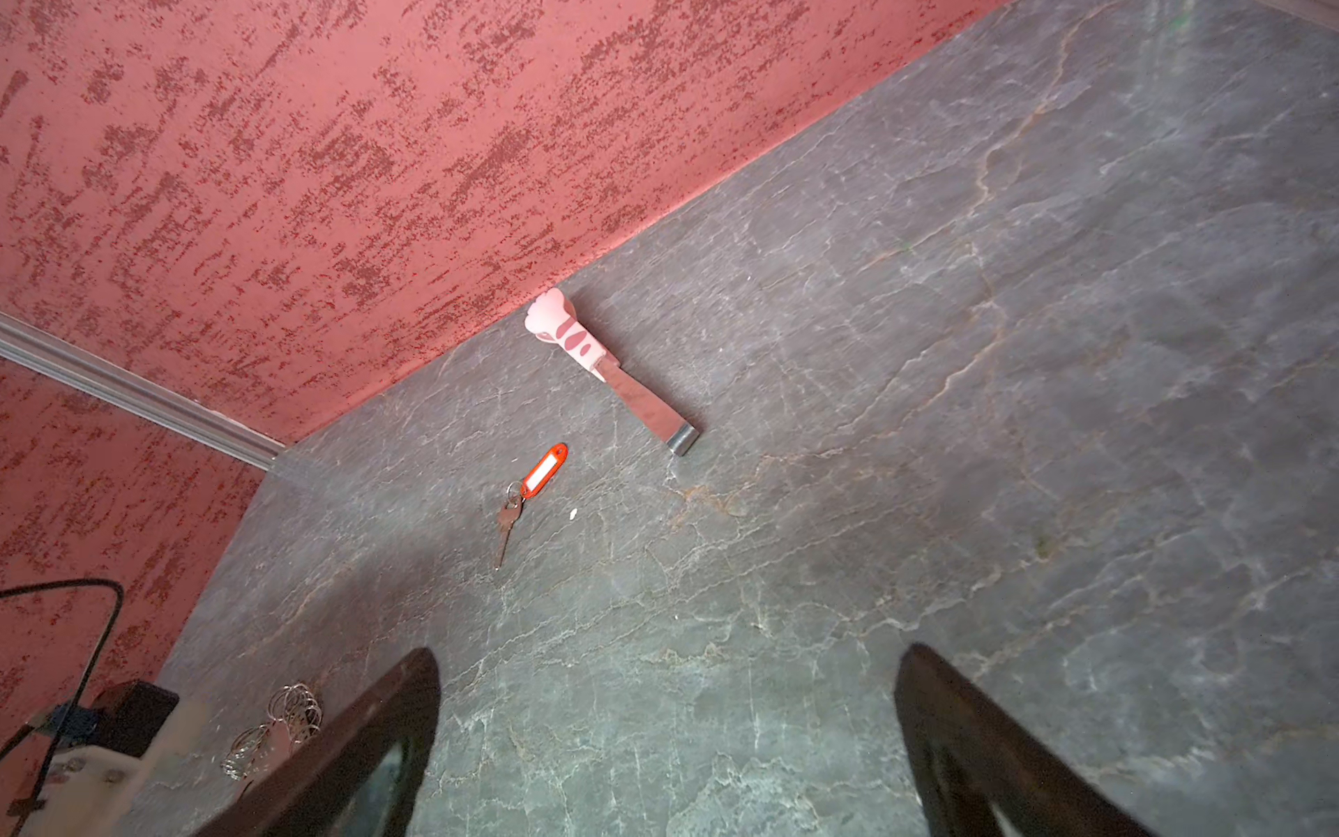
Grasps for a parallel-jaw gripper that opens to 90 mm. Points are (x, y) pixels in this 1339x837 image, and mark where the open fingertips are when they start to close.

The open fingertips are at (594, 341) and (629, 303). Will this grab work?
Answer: No

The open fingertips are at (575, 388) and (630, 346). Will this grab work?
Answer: Yes

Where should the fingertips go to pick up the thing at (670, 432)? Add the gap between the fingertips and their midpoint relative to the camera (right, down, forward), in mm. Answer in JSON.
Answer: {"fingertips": [[589, 393], [626, 353]], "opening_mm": 42, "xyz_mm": [-43, -24, 378]}

